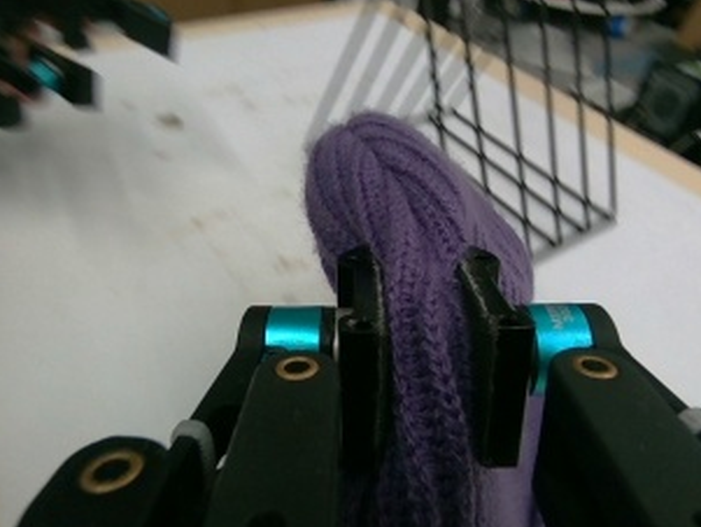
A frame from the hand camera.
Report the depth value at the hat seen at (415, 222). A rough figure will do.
Approximately 11 centimeters
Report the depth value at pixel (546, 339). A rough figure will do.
Approximately 8 centimeters
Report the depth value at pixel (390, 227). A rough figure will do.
Approximately 11 centimeters
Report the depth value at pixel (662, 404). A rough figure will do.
Approximately 6 centimeters
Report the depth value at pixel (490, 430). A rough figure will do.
Approximately 8 centimeters
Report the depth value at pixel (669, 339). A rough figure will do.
Approximately 30 centimeters
